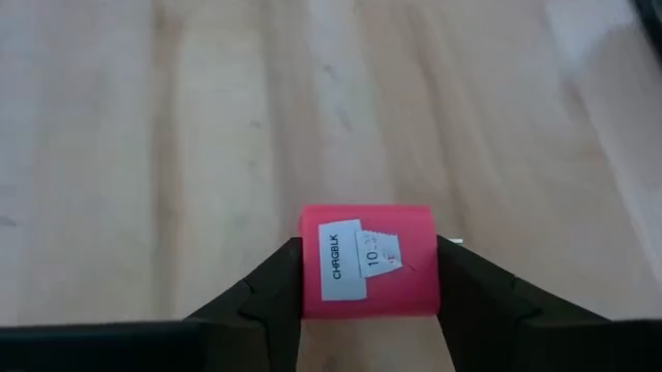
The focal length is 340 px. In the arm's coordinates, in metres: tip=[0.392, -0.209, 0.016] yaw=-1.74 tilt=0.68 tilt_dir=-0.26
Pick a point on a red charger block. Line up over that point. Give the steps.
Red charger block: at (366, 260)
Going straight down, the gripper lands at: (364, 247)
Gap right in the picture ≈ -0.002 m
Gap up in the picture ≈ -0.006 m
Picture right, in the arm's axes = (cos(yaw), sin(yaw)) = (cos(-1.74), sin(-1.74)) = (-0.168, -0.986)
Picture up, in the arm's axes = (-sin(yaw), cos(yaw)) = (0.986, -0.168)
Move = gap right × picture right + gap up × picture up = -0.002 × (-0.168, -0.986) + (-0.006) × (0.986, -0.168) = (-0.006, 0.003) m
Target = tip + move = (0.392, -0.209) + (-0.006, 0.003) = (0.386, -0.206) m
Length of the move = √((-0.006)² + 0.003²) = 0.007 m
Lined up before the move (within 0.02 m)? 0.007 < 0.02, so yes
